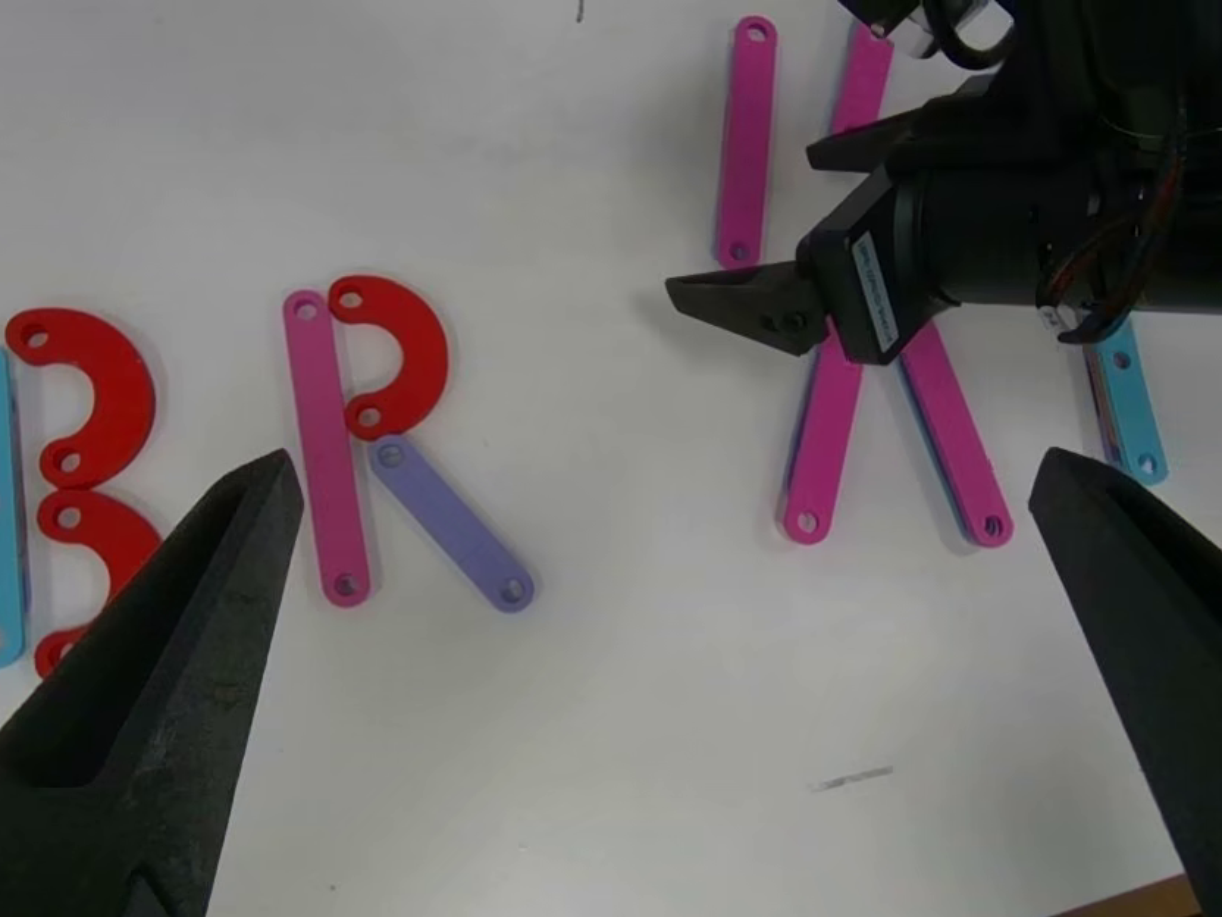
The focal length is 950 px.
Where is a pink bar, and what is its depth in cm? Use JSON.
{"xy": [335, 516], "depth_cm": 36.6}
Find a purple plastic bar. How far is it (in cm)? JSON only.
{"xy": [472, 545], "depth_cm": 37.3}
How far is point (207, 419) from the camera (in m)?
0.371
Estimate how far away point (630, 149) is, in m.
0.432
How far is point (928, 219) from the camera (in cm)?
29.7
